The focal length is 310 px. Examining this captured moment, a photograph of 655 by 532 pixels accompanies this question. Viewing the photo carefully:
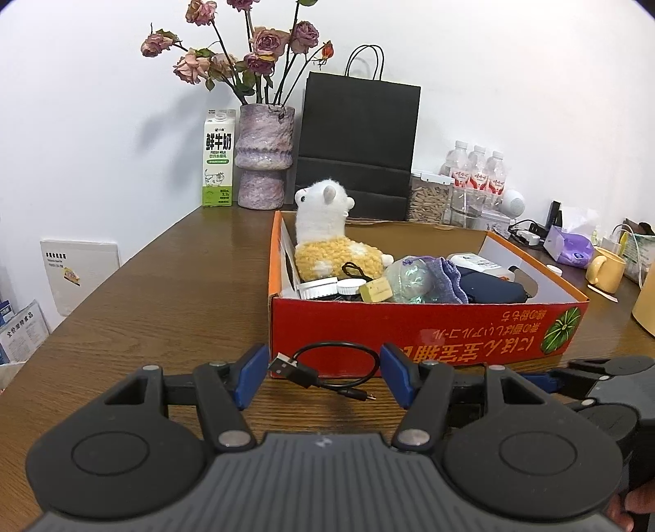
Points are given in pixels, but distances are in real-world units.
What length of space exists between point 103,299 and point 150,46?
0.527 m

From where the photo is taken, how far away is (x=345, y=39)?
0.604 m

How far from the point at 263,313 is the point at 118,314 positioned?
158mm

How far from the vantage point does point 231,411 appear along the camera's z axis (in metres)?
0.069

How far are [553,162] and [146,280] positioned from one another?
1088 millimetres

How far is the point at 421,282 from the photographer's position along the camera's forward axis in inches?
11.48

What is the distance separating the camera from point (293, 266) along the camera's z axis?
343mm

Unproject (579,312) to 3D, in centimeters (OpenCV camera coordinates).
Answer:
(26.9, 4.0, 23.8)

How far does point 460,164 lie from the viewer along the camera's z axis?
71.4 cm

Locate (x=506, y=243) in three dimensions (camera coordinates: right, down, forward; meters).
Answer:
(0.267, -0.045, 0.394)

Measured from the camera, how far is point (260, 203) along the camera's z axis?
676 mm

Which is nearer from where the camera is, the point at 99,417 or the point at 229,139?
the point at 99,417

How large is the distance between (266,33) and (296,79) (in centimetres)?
21.0

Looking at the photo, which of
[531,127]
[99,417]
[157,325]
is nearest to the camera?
[99,417]

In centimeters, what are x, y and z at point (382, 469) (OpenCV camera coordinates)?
(1.1, 3.7, 4.9)

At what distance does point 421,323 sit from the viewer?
0.208m

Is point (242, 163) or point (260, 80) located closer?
point (260, 80)

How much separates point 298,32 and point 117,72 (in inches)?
23.13

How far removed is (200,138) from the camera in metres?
0.702

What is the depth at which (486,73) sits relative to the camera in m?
0.627

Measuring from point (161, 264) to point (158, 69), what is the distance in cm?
64.1

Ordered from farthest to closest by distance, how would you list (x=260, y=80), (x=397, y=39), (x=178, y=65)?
(x=397, y=39), (x=260, y=80), (x=178, y=65)
